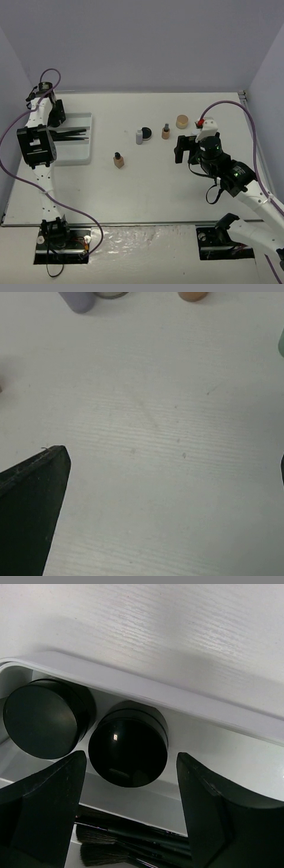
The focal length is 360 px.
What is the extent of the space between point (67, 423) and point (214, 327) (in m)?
0.19

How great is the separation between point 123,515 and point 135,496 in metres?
0.02

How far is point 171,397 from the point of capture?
1.216ft

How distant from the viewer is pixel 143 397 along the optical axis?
377 millimetres

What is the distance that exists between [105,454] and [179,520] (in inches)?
3.96

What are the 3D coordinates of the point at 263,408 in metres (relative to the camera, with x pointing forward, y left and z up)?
(0.348, -0.122, 0.025)

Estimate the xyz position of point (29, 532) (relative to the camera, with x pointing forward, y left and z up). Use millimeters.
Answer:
(117, 35, -30)

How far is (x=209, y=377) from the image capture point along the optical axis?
14.36 inches

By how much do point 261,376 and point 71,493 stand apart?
0.749ft

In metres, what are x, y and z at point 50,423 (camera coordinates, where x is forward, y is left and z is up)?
(0.397, 0.098, 0.012)

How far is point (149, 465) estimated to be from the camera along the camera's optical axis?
14.41 inches

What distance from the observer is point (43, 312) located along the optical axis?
0.42m

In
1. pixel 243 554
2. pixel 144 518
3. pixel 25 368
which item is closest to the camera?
pixel 243 554

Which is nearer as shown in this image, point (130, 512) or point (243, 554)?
point (243, 554)

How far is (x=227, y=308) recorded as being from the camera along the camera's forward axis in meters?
0.37

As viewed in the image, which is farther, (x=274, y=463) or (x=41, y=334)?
(x=41, y=334)

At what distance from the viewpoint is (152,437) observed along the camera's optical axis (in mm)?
369

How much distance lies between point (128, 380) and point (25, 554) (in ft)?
0.94

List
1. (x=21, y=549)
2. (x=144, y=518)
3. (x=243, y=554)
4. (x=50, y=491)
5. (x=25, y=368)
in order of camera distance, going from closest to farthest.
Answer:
(x=21, y=549) → (x=50, y=491) → (x=243, y=554) → (x=144, y=518) → (x=25, y=368)

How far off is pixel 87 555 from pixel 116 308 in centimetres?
26.5

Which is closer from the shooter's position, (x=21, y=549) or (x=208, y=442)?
(x=21, y=549)

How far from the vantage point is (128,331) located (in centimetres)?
39.2

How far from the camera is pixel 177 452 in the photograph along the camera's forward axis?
0.36m
